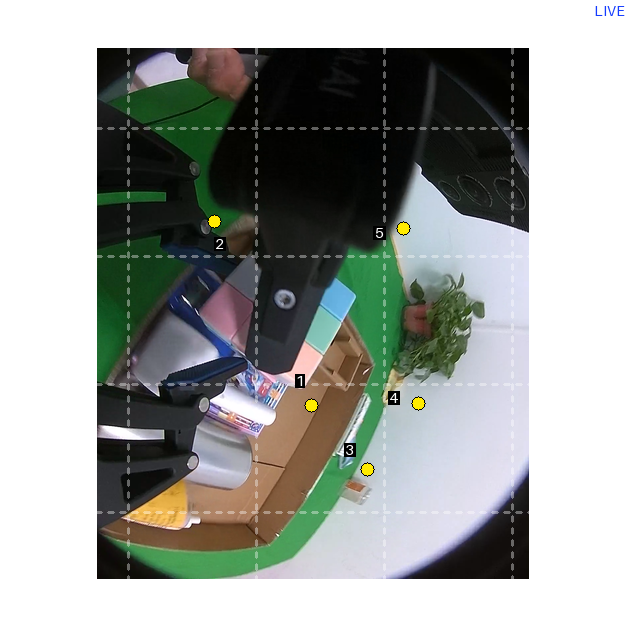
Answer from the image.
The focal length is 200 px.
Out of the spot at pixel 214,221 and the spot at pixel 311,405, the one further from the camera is the spot at pixel 311,405.
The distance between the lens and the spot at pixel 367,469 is 0.574 metres.
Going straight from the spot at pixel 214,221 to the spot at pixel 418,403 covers 0.860 metres.
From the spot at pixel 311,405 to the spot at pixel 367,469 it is 0.554 metres.
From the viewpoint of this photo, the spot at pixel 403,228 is 0.619 metres away.
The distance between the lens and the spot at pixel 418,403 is 0.652 metres.
